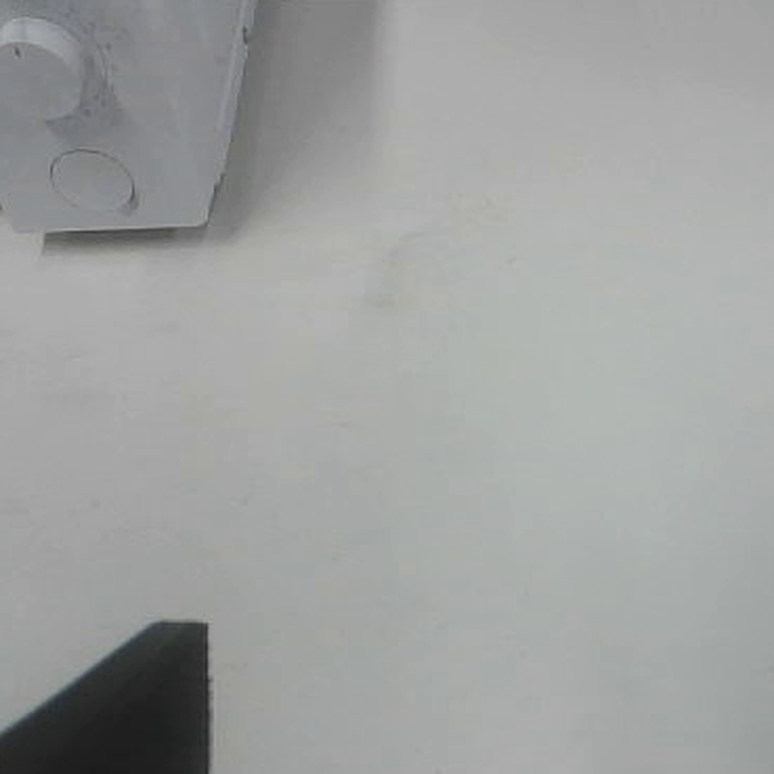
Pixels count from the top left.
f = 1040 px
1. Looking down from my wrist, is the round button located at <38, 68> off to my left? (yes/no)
Yes
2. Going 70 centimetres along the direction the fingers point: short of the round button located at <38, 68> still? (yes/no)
No
